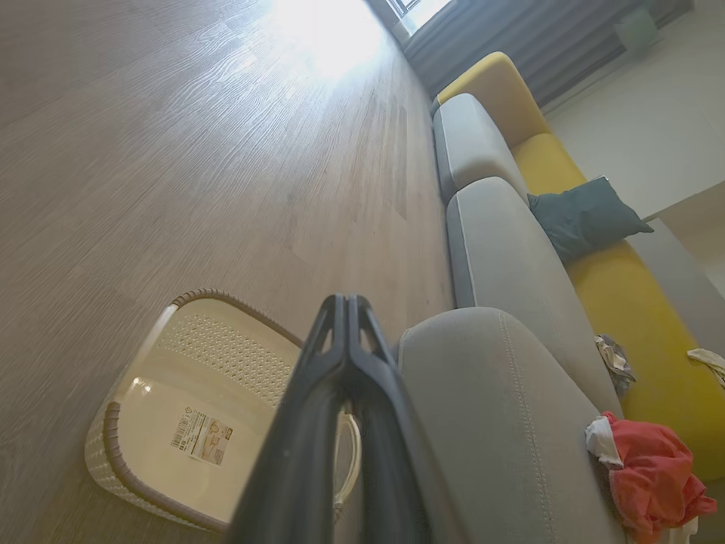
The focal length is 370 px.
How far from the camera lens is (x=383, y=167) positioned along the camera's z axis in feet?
4.852

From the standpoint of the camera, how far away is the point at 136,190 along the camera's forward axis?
59.1 centimetres

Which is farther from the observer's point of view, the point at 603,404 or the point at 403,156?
the point at 403,156

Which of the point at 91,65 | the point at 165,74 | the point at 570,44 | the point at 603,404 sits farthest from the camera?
the point at 570,44

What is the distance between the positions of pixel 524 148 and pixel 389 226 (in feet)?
5.701

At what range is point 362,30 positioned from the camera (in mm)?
2303

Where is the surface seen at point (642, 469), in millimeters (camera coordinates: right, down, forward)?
(412, 291, 539)

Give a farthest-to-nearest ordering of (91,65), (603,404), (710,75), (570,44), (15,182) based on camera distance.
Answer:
(570,44) → (710,75) → (603,404) → (91,65) → (15,182)

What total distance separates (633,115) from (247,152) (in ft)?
8.666

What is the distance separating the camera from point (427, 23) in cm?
290.9

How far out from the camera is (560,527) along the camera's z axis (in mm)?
457

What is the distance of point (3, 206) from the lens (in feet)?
1.430

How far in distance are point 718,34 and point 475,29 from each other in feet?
5.264

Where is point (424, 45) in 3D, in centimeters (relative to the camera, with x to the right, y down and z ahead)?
(50.9, -188.5, 299.3)

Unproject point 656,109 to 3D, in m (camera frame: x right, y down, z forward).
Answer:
(1.843, -1.015, 2.238)

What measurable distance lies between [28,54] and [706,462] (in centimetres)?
195.8

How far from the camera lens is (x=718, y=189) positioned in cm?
172.6

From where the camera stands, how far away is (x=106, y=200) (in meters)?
0.542

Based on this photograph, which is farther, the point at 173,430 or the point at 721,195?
the point at 721,195

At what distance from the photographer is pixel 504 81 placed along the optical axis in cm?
244.7

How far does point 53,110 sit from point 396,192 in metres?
1.111

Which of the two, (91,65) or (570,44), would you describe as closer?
(91,65)

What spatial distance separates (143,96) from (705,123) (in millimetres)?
2654
